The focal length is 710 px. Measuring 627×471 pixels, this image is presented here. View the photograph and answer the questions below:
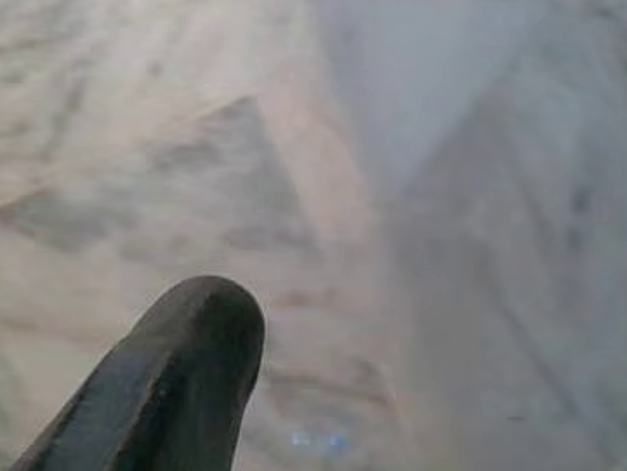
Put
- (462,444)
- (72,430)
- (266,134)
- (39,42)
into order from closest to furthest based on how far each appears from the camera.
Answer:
1. (72,430)
2. (462,444)
3. (266,134)
4. (39,42)

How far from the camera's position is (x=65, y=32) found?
2.470ft

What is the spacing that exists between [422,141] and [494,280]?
5.90 inches

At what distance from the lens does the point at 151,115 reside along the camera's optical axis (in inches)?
28.11

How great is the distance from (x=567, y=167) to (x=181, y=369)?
2.114 feet

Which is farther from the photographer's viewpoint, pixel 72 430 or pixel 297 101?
pixel 297 101

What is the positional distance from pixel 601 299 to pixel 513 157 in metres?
0.158

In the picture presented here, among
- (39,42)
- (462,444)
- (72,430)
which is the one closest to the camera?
(72,430)

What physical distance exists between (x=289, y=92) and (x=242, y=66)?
0.055 metres

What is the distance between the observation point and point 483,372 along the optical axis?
0.635m

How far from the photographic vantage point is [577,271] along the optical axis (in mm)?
641

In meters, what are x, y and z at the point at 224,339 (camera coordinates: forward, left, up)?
(0.086, 0.011, -0.013)

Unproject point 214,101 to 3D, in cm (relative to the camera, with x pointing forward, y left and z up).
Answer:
(70.9, 9.6, 13.1)

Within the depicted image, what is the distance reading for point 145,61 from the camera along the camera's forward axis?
727mm

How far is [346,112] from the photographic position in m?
0.692

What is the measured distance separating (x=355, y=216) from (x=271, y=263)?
0.298 ft

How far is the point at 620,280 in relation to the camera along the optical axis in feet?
2.083

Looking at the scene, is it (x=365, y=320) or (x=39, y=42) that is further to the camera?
(x=39, y=42)

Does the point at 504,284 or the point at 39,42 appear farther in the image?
the point at 39,42

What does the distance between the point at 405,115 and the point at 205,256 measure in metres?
0.235

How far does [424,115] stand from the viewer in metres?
0.682

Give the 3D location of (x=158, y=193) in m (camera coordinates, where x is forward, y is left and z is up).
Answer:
(0.698, 0.148, 0.039)

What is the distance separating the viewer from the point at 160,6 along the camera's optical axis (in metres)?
0.739
